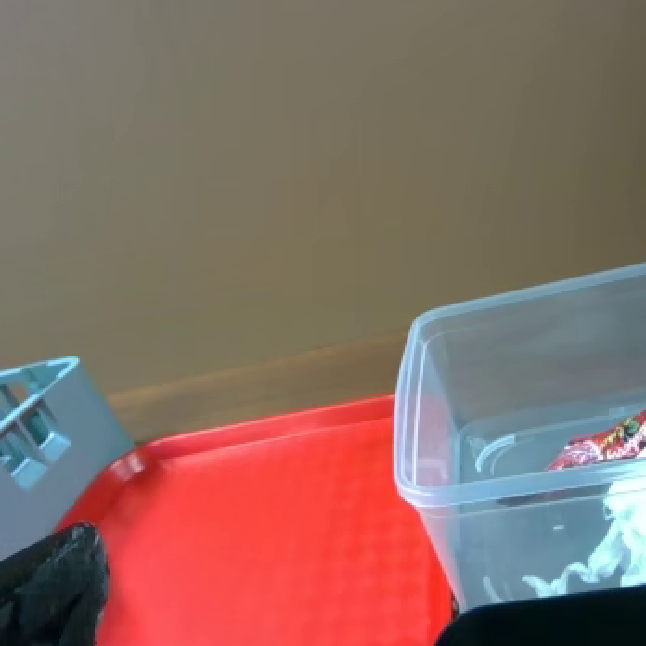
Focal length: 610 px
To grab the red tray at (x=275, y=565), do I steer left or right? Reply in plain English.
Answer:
Hmm, left.
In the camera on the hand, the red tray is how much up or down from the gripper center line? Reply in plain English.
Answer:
Looks like 21.1 cm down.
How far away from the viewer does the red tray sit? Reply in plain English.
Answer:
Its depth is about 36.8 cm.
